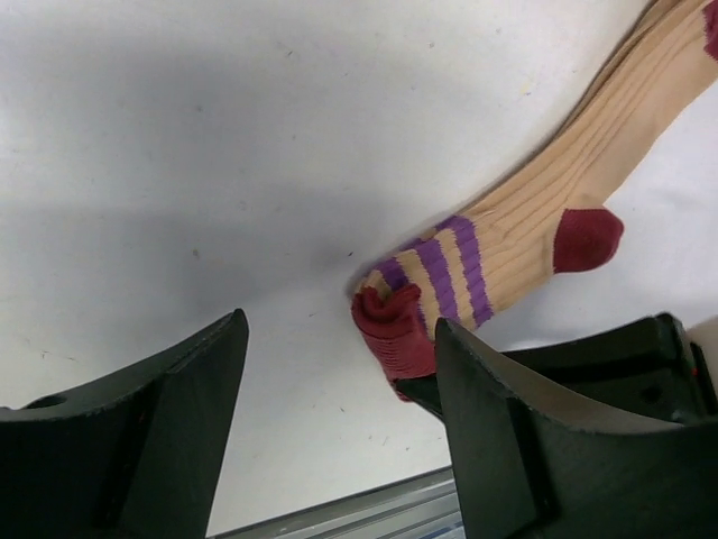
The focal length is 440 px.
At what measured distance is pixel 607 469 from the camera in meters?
0.051

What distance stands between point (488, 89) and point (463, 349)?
13.9 centimetres

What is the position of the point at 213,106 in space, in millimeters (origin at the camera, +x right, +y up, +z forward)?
(-47, 55, 144)

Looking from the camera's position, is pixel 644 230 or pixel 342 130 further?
pixel 644 230

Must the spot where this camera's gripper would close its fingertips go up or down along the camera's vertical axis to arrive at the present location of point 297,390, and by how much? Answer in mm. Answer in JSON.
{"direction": "down", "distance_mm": 42}

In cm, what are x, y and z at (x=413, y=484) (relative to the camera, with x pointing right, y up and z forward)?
(4.1, -15.6, 32.2)

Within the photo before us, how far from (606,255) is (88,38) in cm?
28.1

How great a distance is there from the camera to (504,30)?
0.188 metres

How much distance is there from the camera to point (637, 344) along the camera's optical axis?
0.613 ft

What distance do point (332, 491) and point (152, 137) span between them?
0.232 metres

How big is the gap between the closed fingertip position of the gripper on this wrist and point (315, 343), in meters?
0.068

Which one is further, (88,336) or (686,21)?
(686,21)

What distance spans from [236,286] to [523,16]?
170mm

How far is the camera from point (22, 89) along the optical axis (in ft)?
0.387

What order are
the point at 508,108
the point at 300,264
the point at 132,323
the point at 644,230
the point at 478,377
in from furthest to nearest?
1. the point at 644,230
2. the point at 508,108
3. the point at 300,264
4. the point at 132,323
5. the point at 478,377

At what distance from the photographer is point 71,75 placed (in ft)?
0.400

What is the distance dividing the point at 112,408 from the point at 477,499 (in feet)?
0.250

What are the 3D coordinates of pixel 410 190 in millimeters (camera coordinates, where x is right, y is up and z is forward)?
(24, 38, 201)

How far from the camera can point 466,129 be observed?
0.202 meters

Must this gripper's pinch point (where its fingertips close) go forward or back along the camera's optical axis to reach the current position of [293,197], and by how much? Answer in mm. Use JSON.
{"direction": "forward", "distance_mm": 24}

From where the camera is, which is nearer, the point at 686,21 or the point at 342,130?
the point at 342,130

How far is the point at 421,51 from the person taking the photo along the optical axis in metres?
0.173

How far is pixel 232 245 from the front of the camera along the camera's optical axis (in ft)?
0.556

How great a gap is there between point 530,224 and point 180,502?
0.214 m

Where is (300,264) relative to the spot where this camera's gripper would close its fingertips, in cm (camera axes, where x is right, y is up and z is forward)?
(-1.9, 2.1, 3.9)

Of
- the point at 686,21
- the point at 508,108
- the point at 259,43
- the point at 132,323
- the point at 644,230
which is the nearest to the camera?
the point at 259,43

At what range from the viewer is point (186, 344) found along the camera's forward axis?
112 mm
